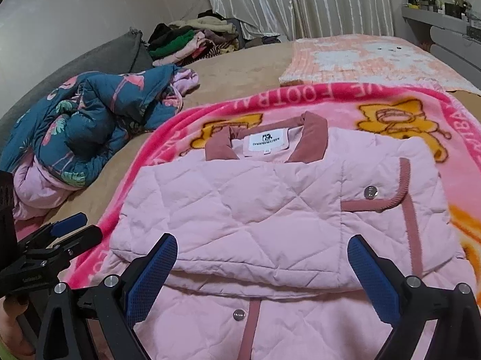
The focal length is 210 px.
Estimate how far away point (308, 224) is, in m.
0.20
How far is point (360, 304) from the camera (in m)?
0.17
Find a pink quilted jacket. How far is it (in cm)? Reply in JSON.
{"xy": [263, 310], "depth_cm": 18.8}
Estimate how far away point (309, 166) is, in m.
0.25
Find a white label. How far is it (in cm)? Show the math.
Position in the image: (268, 140)
Edges: (248, 145), (286, 138)
Size in pixels = sqrt((286 - 248)**2 + (145 - 138)**2) = 39 px
True size ~ 7.6 cm
Distance from the camera = focal length * true size / size in pixels = 210 * 7.6 / 39 = 40.9 cm
